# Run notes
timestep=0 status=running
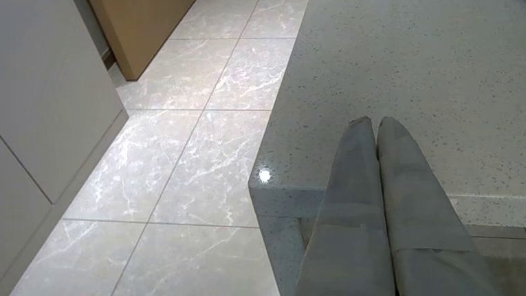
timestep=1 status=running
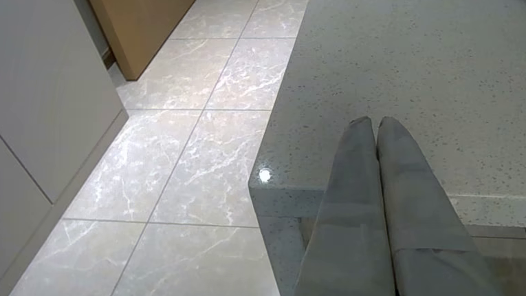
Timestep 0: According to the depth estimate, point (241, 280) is 1.31 metres from the camera.
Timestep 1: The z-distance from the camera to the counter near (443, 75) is 0.47 metres.
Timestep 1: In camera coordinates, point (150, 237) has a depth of 1.49 metres.
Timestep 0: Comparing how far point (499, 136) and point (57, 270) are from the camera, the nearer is point (499, 136).
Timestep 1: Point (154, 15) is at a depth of 2.47 metres.
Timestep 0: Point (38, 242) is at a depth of 1.54 metres.
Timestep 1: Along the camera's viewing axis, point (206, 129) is 1.90 metres out.
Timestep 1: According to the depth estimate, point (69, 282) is 1.42 metres from the camera.
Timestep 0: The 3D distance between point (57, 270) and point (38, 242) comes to 0.14 metres.
